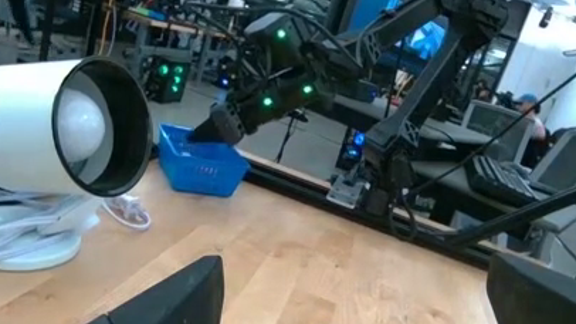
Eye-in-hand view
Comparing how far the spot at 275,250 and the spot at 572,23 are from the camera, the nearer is the spot at 275,250.
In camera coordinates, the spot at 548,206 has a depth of 68 centimeters.
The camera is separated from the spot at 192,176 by 65 centimeters.
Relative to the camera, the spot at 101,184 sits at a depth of 38 centimeters.
